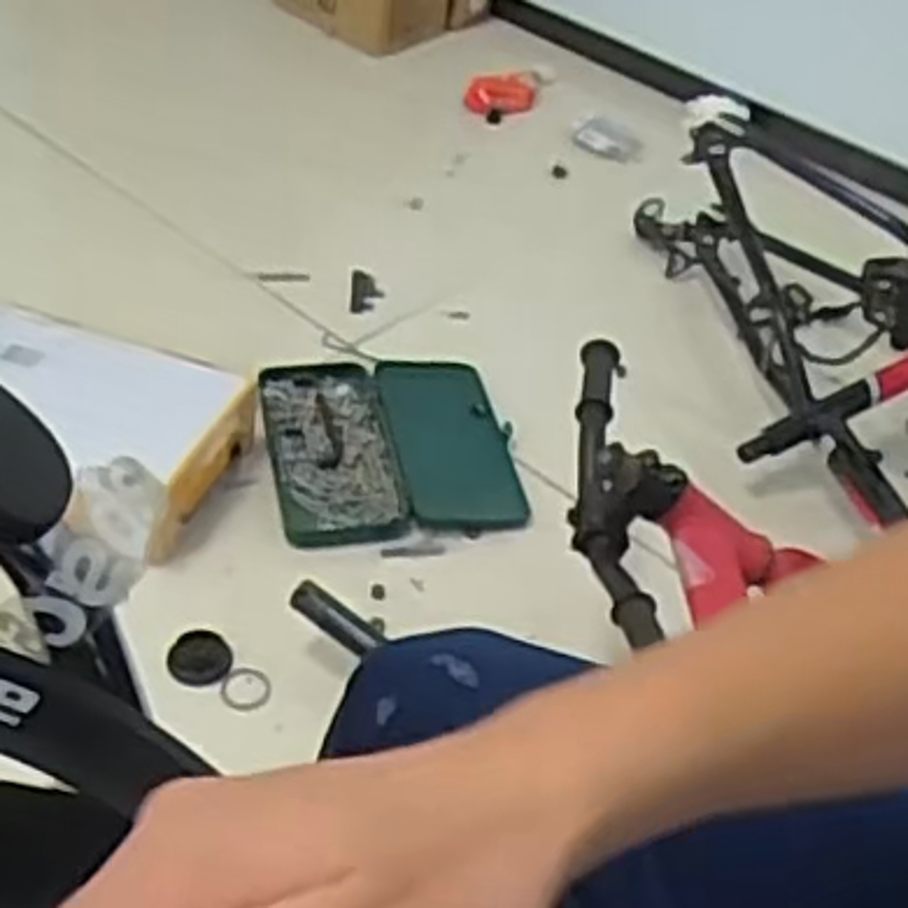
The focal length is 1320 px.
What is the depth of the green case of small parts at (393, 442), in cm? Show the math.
Edge pixels: (267, 454), (512, 454)
Real size ≈ 25.0 cm
Size in the image = 512 - 267 = 245 px
Distance from the camera = focal length × real size / size in the image = 1320 × 25.0 / 245 = 134.7 cm
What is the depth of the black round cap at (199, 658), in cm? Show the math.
Edge pixels: (165, 658), (233, 658)
Real size ≈ 5.9 cm
Size in the image = 233 - 165 = 68 px
Distance from the camera = focal length × real size / size in the image = 1320 × 5.9 / 68 = 114.5 cm
